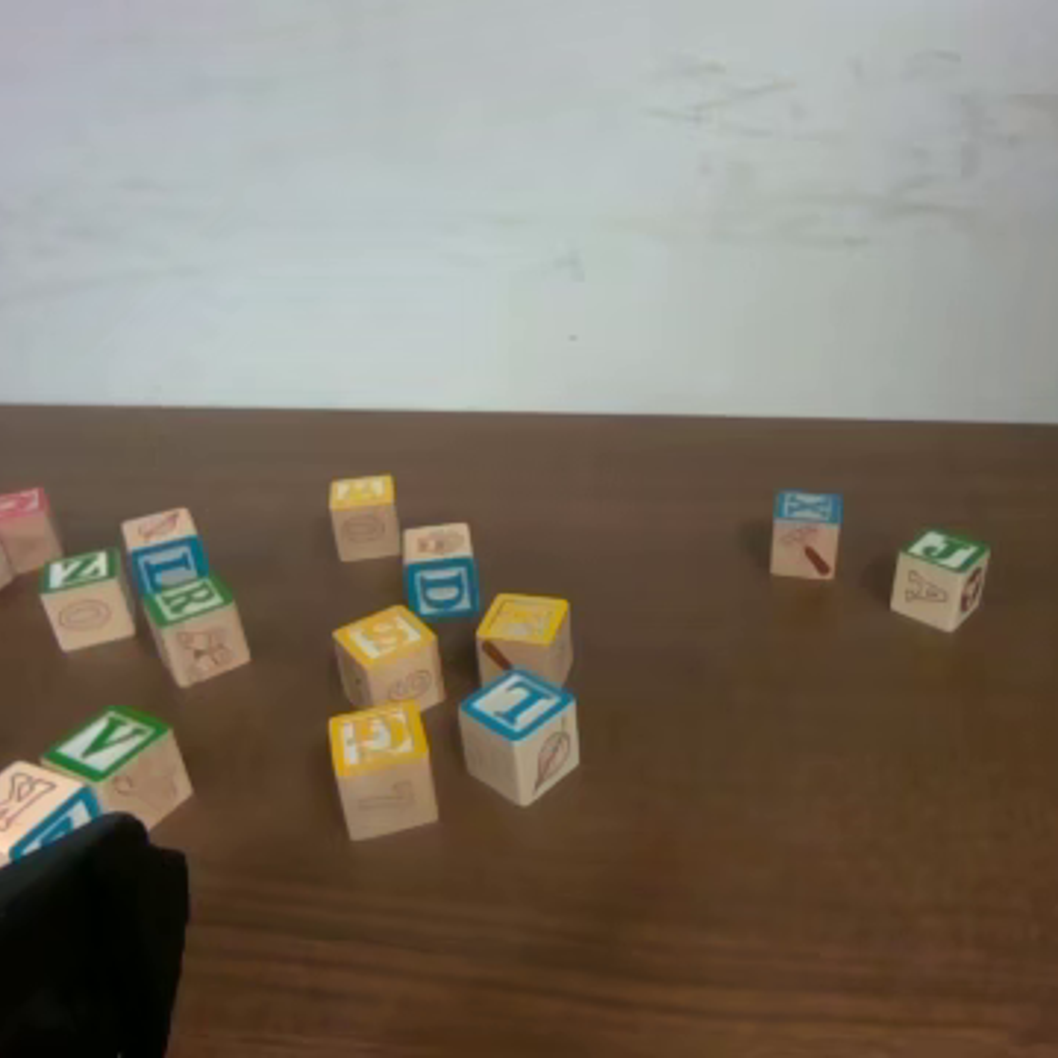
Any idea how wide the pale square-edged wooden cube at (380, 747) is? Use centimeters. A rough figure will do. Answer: Roughly 3cm.
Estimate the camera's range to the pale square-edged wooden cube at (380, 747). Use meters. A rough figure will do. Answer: Roughly 0.31m from the viewpoint.
